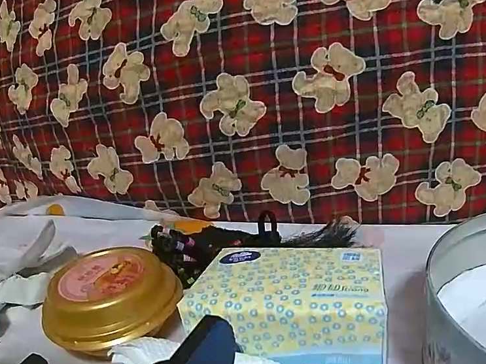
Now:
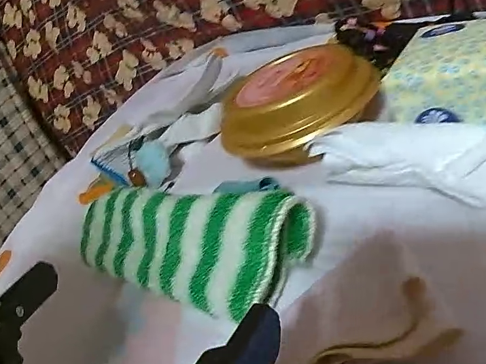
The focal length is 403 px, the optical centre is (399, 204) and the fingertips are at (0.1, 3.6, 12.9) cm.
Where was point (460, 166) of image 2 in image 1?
out of view
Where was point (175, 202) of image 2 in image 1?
out of view
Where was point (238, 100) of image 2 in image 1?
[60, 286]
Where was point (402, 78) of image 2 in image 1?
[193, 307]
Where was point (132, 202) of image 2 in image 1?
out of view
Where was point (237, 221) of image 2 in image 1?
out of view
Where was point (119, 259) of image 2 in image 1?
out of view
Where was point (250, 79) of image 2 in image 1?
[74, 265]
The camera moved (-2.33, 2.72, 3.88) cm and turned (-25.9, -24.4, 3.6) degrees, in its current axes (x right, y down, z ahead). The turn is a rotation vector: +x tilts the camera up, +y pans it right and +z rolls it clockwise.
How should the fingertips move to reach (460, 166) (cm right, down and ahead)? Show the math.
In image 1: out of view, so can't triangulate
Depth by eye ≈ 20.4 cm
Right of the camera = (x − centre x) × depth ÷ focal length = (460 − 399) × 20.4 ÷ 403 = 3.1 cm
Down from the camera = (y − centre y) × depth ÷ focal length = (166 − 204) × 20.4 ÷ 403 = -1.9 cm
From the fingertips = (right, down, depth) − fingertips = (3.1, -1.9, 20.4) − (0.1, 3.6, 12.9) = (3.0, -5.5, 7.5) cm
Is that point where the fingertips would close? no
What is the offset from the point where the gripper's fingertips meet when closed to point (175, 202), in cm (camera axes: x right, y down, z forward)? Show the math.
In image 1: out of view, so can't triangulate
Depth by eye ≈ 20.1 cm
Right of the camera ≈ -12.6 cm
Down from the camera ≈ -0.1 cm
From the fingertips = (right, down, depth) − fingertips = (-12.6, -0.1, 20.1) − (0.1, 3.6, 12.9) = (-12.7, -3.7, 7.2) cm
Is that point where the fingertips would close? no
